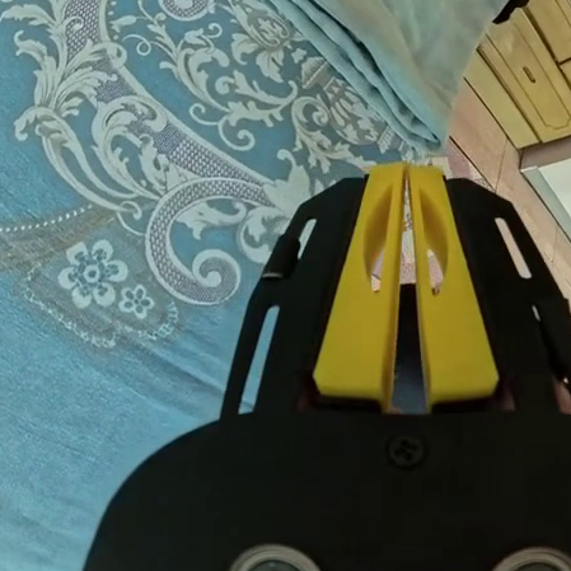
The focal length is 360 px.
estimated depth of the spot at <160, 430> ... 272 mm
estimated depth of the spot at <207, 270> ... 286 mm
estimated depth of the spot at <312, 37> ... 312 mm
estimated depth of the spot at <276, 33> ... 301 mm
